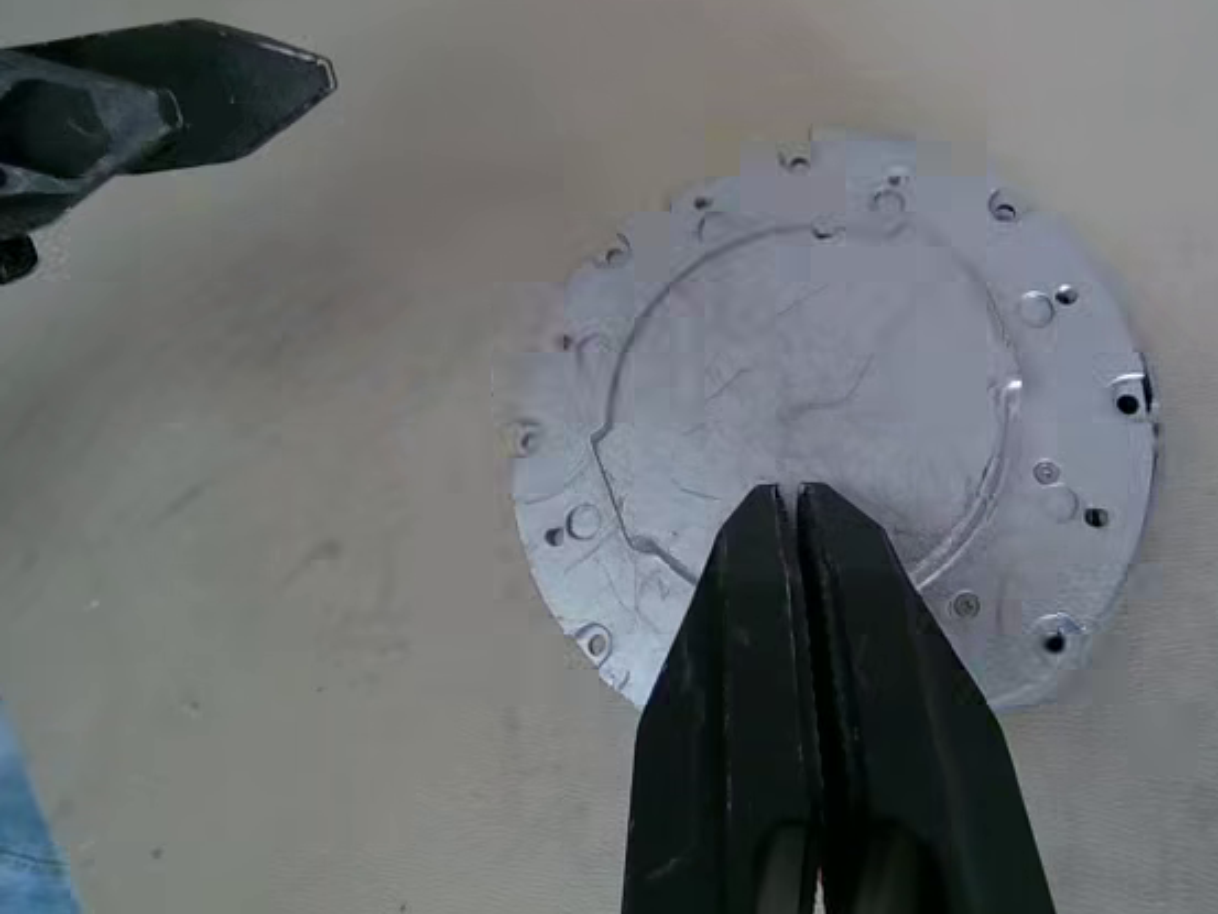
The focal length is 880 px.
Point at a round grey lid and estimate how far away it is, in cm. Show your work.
Position in the image: (853, 316)
Edge pixels: (520, 418), (1155, 422)
Span in pixels = sqrt((1155 - 520)^2 + (422 - 418)^2) = 635 px
Real span ≈ 8.5 cm
Distance from the camera = focal length * real span / span in pixels = 880 * 8.5 / 635 = 11.8 cm
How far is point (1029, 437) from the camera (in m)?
0.109
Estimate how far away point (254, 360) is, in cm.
24.9
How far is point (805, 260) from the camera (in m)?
0.124
